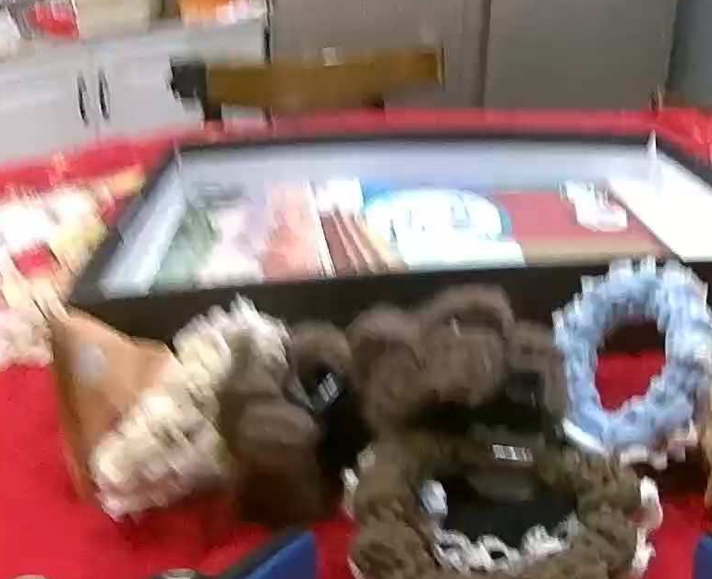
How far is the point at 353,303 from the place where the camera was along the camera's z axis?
0.784ft

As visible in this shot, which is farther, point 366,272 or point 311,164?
point 311,164

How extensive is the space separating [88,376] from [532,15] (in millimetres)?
1429

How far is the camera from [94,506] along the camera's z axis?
7.74 inches

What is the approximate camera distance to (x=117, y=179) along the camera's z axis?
50.2 centimetres

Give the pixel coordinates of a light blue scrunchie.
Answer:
(638, 361)

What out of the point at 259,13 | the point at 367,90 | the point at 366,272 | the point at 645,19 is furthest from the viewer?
the point at 259,13

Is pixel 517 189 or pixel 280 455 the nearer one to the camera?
pixel 280 455

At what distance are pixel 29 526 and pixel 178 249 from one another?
7.34 inches

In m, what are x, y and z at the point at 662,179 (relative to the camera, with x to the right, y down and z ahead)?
(0.195, -0.076, 0.416)

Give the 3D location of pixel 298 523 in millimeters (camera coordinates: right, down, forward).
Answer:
(-17, 64, 184)

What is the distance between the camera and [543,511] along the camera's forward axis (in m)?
0.157

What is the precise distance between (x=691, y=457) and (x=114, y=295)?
199 millimetres

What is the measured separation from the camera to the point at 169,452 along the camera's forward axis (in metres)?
0.171

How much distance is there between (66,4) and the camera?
173.4 cm

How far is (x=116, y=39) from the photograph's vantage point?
5.390ft

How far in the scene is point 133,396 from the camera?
201mm

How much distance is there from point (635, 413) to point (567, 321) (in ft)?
0.153

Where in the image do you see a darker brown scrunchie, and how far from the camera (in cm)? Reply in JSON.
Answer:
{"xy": [453, 361], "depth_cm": 16.1}
